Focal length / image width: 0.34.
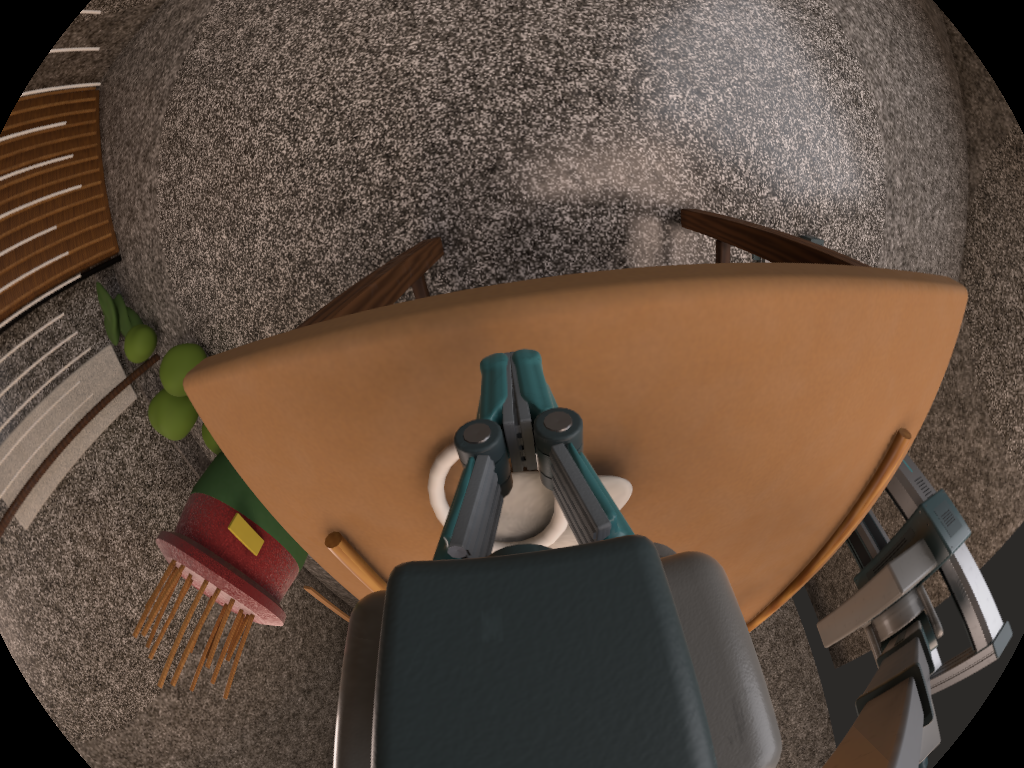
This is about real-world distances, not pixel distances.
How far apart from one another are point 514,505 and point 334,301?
37.5cm

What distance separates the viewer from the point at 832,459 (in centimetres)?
23.7

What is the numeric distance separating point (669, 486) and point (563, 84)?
0.928 metres

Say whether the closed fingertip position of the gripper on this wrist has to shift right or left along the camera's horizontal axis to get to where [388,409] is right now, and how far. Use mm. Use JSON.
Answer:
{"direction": "left", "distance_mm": 81}

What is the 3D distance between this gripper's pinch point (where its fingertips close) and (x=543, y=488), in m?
0.108

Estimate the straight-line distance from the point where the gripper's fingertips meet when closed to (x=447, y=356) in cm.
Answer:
6.7

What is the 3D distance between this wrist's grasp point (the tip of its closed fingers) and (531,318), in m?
0.056

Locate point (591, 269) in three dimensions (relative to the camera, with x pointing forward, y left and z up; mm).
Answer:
(911, -223, 322)

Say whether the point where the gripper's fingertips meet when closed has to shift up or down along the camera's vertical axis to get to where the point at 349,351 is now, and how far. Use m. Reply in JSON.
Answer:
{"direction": "up", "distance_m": 0.023}

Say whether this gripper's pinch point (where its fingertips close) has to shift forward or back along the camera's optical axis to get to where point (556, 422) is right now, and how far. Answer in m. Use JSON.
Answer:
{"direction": "back", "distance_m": 0.036}

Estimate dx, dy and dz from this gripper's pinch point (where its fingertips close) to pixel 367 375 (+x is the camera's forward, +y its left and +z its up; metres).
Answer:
(0.061, 0.090, 0.009)

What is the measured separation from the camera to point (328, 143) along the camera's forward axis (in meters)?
0.706

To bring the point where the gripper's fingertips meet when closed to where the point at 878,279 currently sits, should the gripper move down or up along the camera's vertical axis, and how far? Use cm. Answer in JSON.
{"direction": "up", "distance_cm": 8.5}

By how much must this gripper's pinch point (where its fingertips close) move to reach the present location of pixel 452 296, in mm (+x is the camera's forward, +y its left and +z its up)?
(62, 37, 56)

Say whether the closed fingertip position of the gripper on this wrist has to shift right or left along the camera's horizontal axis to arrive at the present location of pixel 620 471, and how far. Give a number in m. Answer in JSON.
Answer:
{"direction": "right", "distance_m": 0.078}

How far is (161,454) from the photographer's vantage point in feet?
3.914

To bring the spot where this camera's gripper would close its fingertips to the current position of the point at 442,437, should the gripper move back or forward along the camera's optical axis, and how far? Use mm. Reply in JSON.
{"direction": "forward", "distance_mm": 85}

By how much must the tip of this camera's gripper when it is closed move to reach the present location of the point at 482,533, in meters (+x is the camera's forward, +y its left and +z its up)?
(-0.052, 0.009, -0.035)

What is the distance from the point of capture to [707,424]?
21.2cm

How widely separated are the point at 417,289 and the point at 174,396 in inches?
52.93
